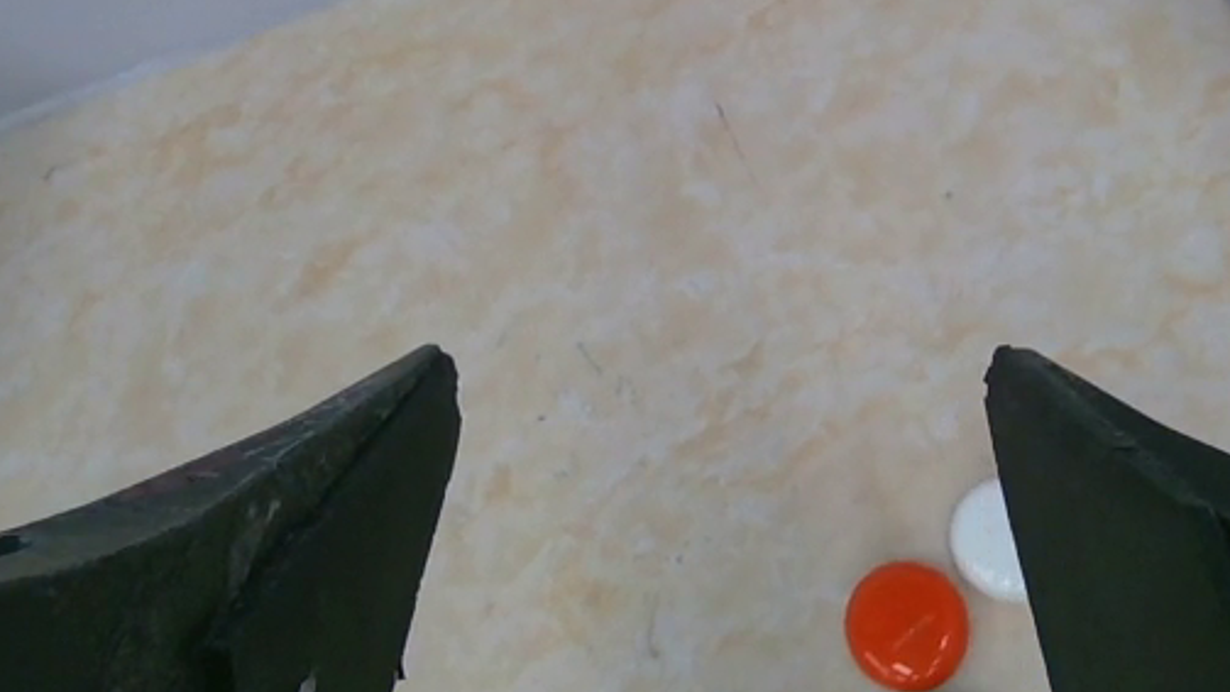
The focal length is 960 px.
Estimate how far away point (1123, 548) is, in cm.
9.8
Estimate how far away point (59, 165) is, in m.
0.732
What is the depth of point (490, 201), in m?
0.577
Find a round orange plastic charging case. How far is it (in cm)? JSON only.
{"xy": [908, 617], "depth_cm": 37.1}
